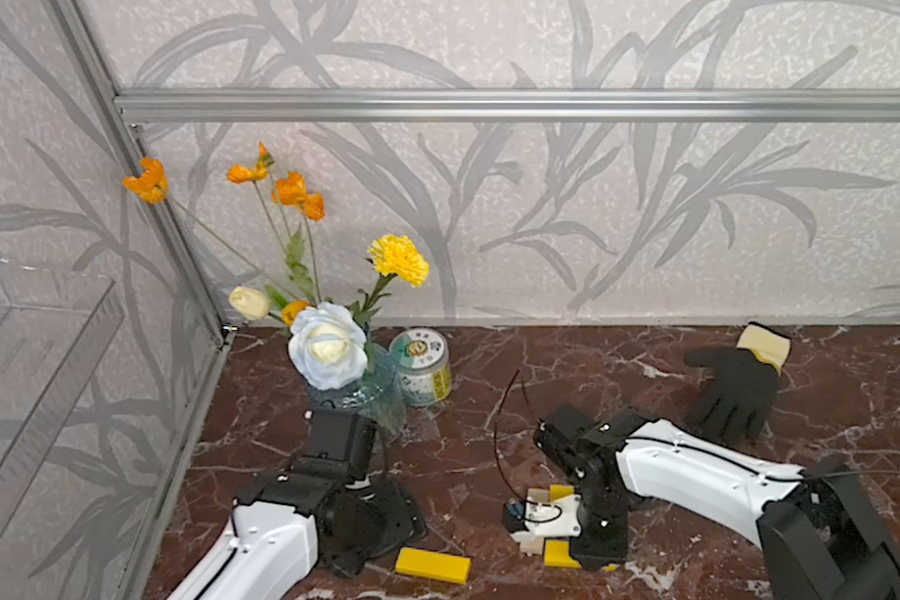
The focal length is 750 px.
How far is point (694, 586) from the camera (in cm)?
94.8
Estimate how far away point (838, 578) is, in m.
0.569
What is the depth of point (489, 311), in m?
1.262
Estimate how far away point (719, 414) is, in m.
1.106
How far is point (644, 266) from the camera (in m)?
1.201
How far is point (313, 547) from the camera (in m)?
0.601
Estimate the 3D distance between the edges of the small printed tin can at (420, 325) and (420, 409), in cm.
12.3
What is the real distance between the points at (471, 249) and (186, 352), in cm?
48.6
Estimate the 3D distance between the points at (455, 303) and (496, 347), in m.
0.112
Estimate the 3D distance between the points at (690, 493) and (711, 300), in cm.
65.6
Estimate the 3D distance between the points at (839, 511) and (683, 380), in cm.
59.1
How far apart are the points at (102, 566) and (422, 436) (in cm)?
44.2
